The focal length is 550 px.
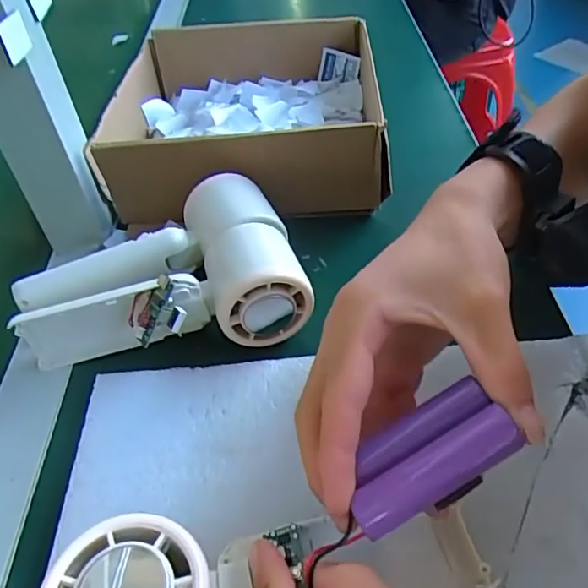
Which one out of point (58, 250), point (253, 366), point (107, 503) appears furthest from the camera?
point (58, 250)

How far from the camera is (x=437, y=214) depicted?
0.245 metres

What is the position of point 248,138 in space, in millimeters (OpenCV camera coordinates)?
(-30, -103, 367)

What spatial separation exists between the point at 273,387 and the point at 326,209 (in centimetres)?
16.3

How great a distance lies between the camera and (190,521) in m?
0.256

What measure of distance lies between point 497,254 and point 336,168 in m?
0.182

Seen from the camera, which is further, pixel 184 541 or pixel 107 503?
pixel 107 503

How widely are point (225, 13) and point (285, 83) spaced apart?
595mm

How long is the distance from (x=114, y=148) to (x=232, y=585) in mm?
279

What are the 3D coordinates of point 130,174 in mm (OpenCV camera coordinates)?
(-114, -84, 389)

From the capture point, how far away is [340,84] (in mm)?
511

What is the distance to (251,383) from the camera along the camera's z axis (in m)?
0.306

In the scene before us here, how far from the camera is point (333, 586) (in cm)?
18.6

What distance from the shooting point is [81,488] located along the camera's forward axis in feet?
0.897

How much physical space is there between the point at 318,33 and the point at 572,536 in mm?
451

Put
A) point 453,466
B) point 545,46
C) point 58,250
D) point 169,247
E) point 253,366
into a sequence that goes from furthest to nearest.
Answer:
1. point 545,46
2. point 58,250
3. point 169,247
4. point 253,366
5. point 453,466

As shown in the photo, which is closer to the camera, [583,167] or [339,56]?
[583,167]

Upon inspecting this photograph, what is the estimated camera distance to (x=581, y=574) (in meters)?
0.229

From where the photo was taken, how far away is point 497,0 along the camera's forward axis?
4.009 feet

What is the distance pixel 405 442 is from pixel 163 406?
0.477 feet

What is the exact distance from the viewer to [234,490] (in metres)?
0.264

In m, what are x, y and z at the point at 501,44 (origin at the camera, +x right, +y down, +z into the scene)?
(0.485, -0.584, 1.272)

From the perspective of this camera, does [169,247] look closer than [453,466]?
No
